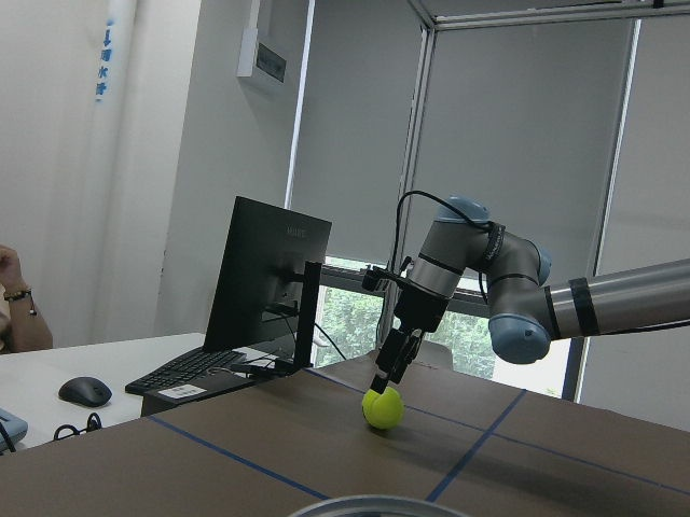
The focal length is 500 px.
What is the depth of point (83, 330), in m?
2.25
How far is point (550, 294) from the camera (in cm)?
66.5
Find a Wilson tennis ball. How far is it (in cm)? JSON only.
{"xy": [384, 408], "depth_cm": 78.4}
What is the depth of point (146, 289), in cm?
216.3
